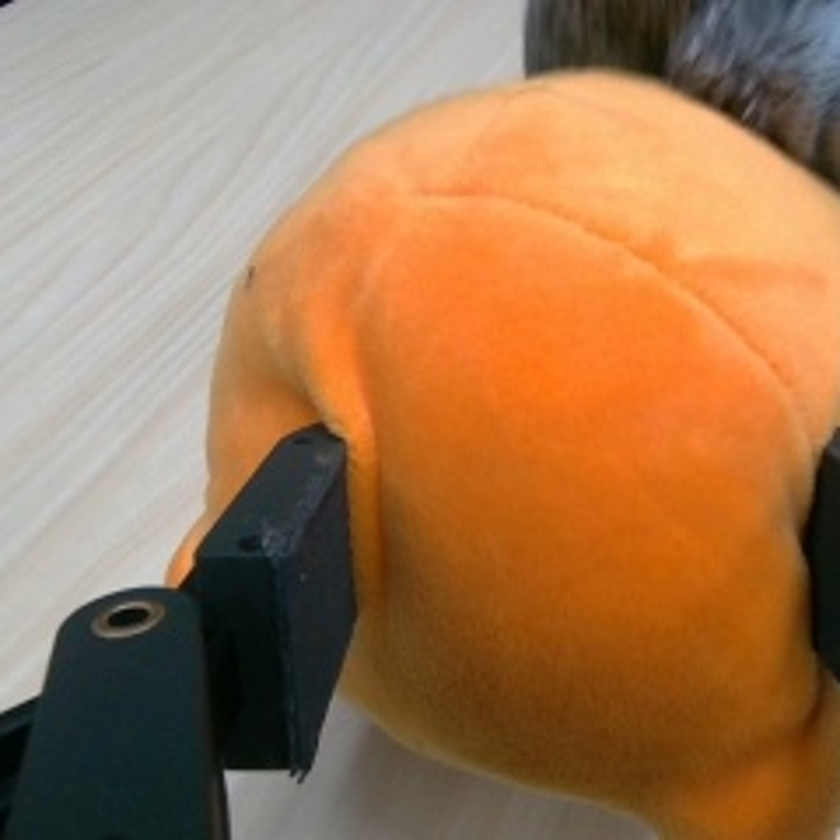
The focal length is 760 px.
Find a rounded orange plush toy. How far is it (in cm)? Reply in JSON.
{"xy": [568, 302], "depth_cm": 8.2}
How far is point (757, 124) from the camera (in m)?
0.133
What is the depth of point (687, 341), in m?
0.080
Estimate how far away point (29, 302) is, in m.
0.266
